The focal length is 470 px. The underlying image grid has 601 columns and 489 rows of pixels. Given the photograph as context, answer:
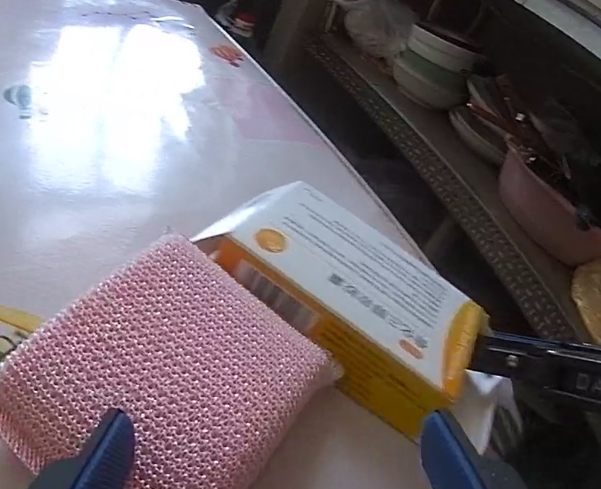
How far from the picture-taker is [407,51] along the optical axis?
2.875ft

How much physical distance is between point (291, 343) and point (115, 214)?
112 millimetres

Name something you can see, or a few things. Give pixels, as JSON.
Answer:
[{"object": "pink mesh sponge", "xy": [159, 390]}]

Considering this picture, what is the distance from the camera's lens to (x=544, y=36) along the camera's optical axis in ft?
3.223

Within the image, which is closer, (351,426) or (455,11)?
(351,426)

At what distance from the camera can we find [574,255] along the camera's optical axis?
0.621 metres

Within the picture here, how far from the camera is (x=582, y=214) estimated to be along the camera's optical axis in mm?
510

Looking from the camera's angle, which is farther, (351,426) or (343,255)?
(343,255)

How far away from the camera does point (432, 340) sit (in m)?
0.188

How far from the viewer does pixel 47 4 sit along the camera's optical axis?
1.277 feet

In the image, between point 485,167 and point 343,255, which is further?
point 485,167

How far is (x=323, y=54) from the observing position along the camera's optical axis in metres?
1.008

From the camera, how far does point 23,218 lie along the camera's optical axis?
0.187 m

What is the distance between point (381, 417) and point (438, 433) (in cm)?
8.6

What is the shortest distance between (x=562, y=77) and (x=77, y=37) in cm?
103.3

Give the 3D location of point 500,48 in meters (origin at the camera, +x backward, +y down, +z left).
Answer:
(-1.123, -0.548, -0.546)

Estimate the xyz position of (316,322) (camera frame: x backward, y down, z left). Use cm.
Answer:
(-18.2, 3.1, -0.6)

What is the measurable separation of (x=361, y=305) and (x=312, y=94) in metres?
1.084
